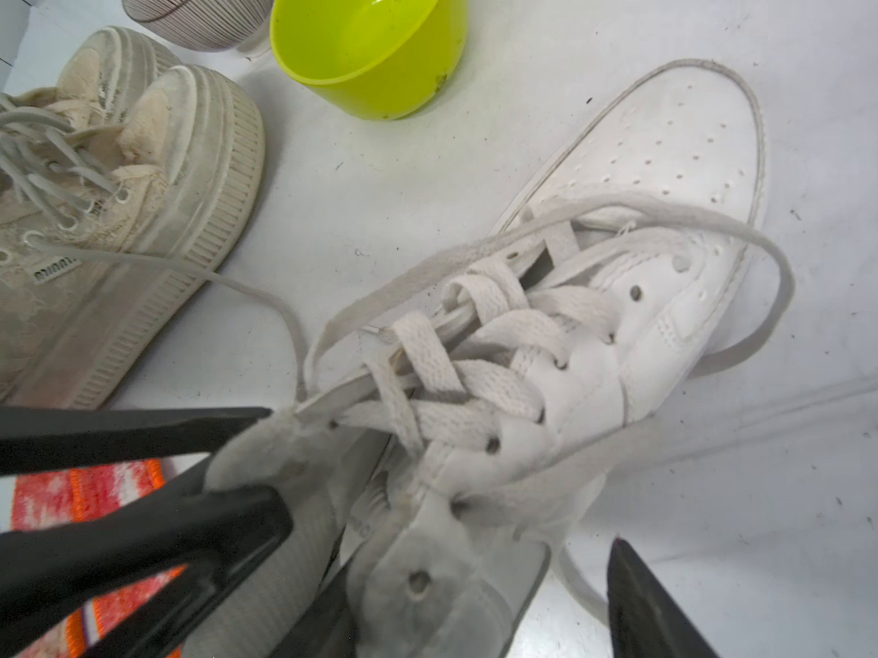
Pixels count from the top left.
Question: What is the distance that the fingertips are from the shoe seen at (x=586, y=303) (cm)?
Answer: 6.6

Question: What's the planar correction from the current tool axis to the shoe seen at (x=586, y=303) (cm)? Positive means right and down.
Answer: (2.3, -5.0)

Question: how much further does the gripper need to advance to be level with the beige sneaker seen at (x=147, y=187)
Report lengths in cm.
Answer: 17.5

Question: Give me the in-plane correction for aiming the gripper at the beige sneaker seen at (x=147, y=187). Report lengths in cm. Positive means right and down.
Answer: (-20.7, -6.4)

